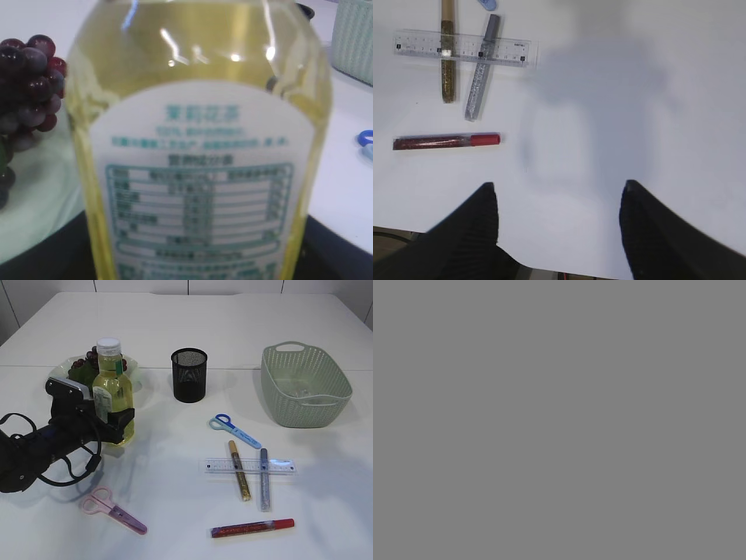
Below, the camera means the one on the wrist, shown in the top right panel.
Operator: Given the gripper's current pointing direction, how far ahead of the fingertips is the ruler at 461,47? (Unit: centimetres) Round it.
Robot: 26 centimetres.
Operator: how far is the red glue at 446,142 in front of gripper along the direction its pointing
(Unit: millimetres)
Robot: 214 millimetres.
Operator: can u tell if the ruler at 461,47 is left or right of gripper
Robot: Left.
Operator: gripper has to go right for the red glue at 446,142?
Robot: No.
